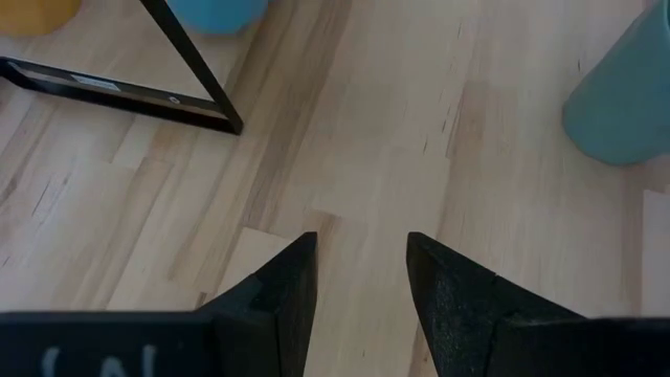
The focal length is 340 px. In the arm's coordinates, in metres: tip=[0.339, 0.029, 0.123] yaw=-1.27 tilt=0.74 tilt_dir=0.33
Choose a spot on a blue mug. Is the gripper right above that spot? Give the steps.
Blue mug: pixel (618, 105)
Spot straight below the gripper: (359, 294)
Gap right in the picture ≈ 0.163 m
Gap up in the picture ≈ 0.106 m
Picture right, in the arm's axes = (cos(yaw), sin(yaw)) = (cos(-1.27), sin(-1.27)) = (0.296, -0.955)
Picture up, in the arm's axes = (-sin(yaw), cos(yaw)) = (0.955, 0.296)
Move = gap right × picture right + gap up × picture up = 0.163 × (0.296, -0.955) + 0.106 × (0.955, 0.296) = (0.149, -0.124) m
Target = tip + move = (0.339, 0.029) + (0.149, -0.124) = (0.488, -0.095) m
Distance to move = √(0.149² + (-0.124)²) = 0.194 m
Lined up (within 0.02 m)? 0.194 ≥ 0.02, so no
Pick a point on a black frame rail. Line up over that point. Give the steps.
Black frame rail: pixel (34, 73)
Spot straight below the gripper: (359, 294)
Gap right in the picture ≈ -0.249 m
Gap up in the picture ≈ 0.161 m
Picture right, in the arm's axes = (cos(yaw), sin(yaw)) = (cos(-1.27), sin(-1.27)) = (0.296, -0.955)
Picture up, in the arm's axes = (-sin(yaw), cos(yaw)) = (0.955, 0.296)
Move = gap right × picture right + gap up × picture up = -0.249 × (0.296, -0.955) + 0.161 × (0.955, 0.296) = (0.080, 0.285) m
Target = tip + move = (0.339, 0.029) + (0.080, 0.285) = (0.419, 0.314) m
Distance to move = √(0.080² + 0.285²) = 0.296 m
Lined up already (within 0.02 m)? 0.296 ≥ 0.02, so no
